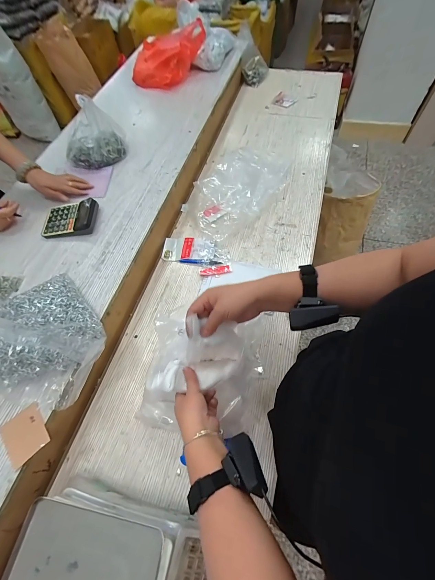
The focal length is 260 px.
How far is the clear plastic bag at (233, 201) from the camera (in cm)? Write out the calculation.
Opposite edges: (201, 231), (279, 158)
Actual size ≈ 34.0 cm
Size in the image = √((279 − 201)² + (231 − 158)²) = 107 px
Depth = focal length × actual size ÷ size in the image = 260 × 34.0 ÷ 107 = 82.6 cm
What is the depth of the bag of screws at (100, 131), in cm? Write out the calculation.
Opposite edges: (87, 96), (87, 169)
Actual size ≈ 22.2 cm
Size in the image = 169 − 96 = 73 px
Depth = focal length × actual size ÷ size in the image = 260 × 22.2 ÷ 73 = 79.1 cm
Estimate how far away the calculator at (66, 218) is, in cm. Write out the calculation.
Opposite edges: (45, 220), (97, 215)
Actual size ≈ 14.4 cm
Size in the image = √((97 − 45)² + (220 − 215)²) = 52 px
Depth = focal length × actual size ÷ size in the image = 260 × 14.4 ÷ 52 = 72.0 cm
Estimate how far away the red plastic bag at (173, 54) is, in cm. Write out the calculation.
Opposite edges: (133, 70), (204, 40)
Actual size ≈ 31.1 cm
Size in the image = √((204 − 133)² + (70 − 40)²) = 77 px
Depth = focal length × actual size ÷ size in the image = 260 × 31.1 ÷ 77 = 105.0 cm
